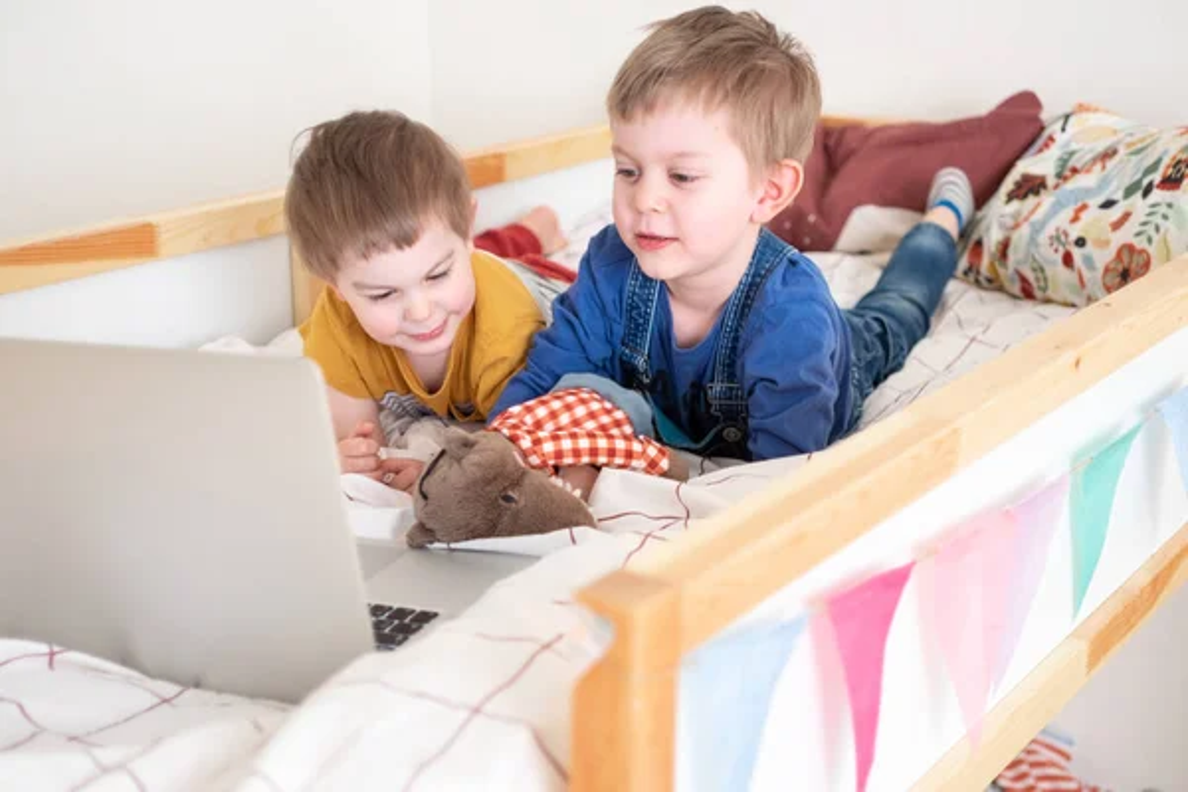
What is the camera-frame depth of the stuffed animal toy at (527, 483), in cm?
93.6
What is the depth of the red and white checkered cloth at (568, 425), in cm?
108.6
